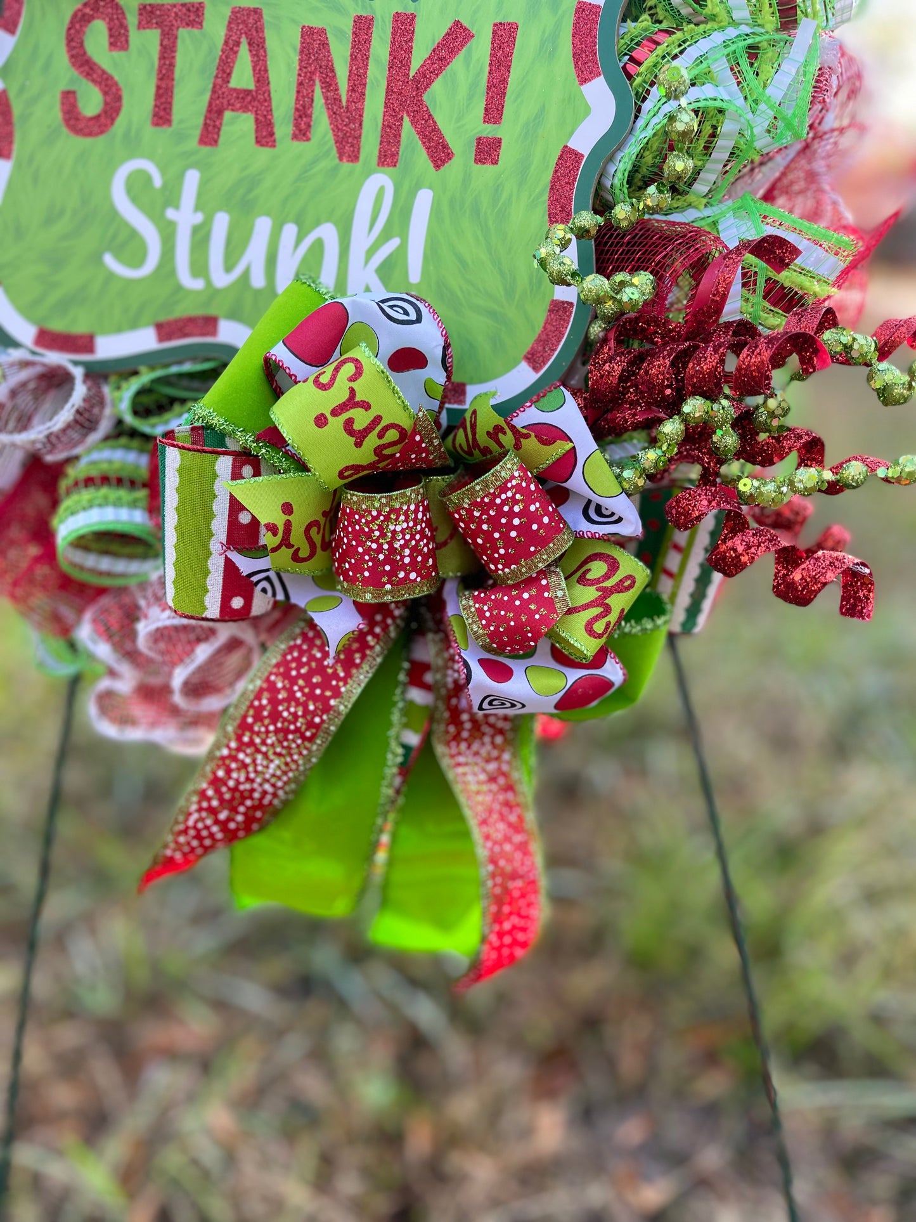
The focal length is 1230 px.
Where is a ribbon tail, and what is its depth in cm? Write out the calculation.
Location: (490, 808)
Edge pixels: (438, 606), (519, 954)
Size in the image = sqrt((519 - 438)^2 + (954 - 606)^2) = 357 px
Actual size: about 15.9 cm
Distance = focal length * actual size / size in the image = 1230 * 15.9 / 357 = 54.8 cm
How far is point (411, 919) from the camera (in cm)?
60.3
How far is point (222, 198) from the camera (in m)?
0.502
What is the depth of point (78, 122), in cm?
50.3
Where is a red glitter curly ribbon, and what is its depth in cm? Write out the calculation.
Location: (788, 557)
Edge pixels: (673, 499), (873, 597)
Size in the image = sqrt((873 - 673)^2 + (597 - 499)^2) = 223 px
Actual size: about 8.2 cm
Distance = focal length * actual size / size in the image = 1230 * 8.2 / 223 = 45.2 cm
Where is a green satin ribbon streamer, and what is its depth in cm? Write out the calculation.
Location: (326, 817)
Edge pixels: (283, 902), (399, 650)
Size in the image = sqrt((399 - 283)^2 + (902 - 650)^2) = 277 px
Actual size: about 12.7 cm
Distance = focal length * actual size / size in the image = 1230 * 12.7 / 277 = 56.4 cm
